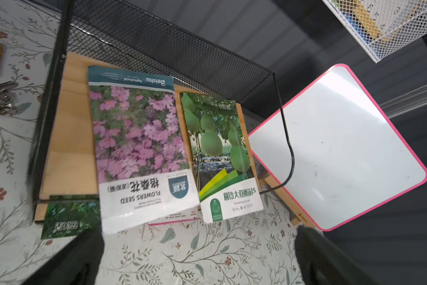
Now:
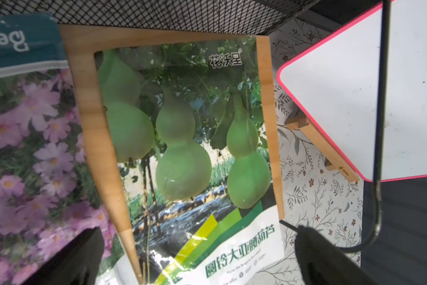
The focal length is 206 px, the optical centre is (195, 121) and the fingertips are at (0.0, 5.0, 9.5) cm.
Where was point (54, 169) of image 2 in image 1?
[171, 122]
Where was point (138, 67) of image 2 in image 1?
[194, 100]
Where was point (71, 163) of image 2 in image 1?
[176, 121]
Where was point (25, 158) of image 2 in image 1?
[163, 115]
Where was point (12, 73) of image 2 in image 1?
[161, 90]
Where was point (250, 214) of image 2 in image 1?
[242, 175]
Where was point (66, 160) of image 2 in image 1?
[175, 120]
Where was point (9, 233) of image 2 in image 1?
[155, 140]
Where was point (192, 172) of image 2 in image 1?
[215, 145]
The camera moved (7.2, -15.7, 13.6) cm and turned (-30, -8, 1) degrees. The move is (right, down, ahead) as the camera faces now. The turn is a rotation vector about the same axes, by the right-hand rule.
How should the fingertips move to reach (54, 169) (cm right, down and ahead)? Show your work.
In image 1: (171, 122)
Lens distortion: small
Corrected for the turn = (171, 122) rotated by (30, 8, -1) degrees = (198, 4)
Parallax in y = 4 - 169 = -165 px
Pixels from centre = 4 - 121 = -117 px
Depth = (focal length × move down - pixels from centre × move ahead) / parallax = (206 × (-15.7) - (-117) × 13.6) / (-165) = (-3234.2 - (-1591.2)) / (-165) = -1643 / (-165) = 10.0 cm
Right of the camera ≈ -6.9 cm
Down from the camera ≈ 2.2 cm
From the fingertips = (right, down, depth) - fingertips = (-6.9, 2.2, 10.0) - (0.0, 5.0, 9.5) = (-6.9, -2.8, 0.5) cm
If I closed now, would that point be between the fingertips? no
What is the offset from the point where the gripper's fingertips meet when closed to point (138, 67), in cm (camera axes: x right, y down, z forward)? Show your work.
In image 1: (194, 100)
Lens distortion: small
Corrected for the turn = (194, 100) rotated by (30, 8, -1) degrees = (225, -29)
Parallax in y = -29 - 67 = -96 px
Pixels from centre = -29 - 121 = -150 px
Depth = (focal length × move down - pixels from centre × move ahead) / parallax = (206 × (-15.7) - (-150) × 13.6) / (-96) = (-3234.2 - (-2040)) / (-96) = -1194.2 / (-96) = 12.4 cm
Right of the camera ≈ -3.5 cm
Down from the camera ≈ -3.0 cm
From the fingertips = (right, down, depth) - fingertips = (-3.5, -3.0, 12.4) - (0.0, 5.0, 9.5) = (-3.5, -8.0, 2.9) cm
If I closed now, would that point be between the fingertips? no
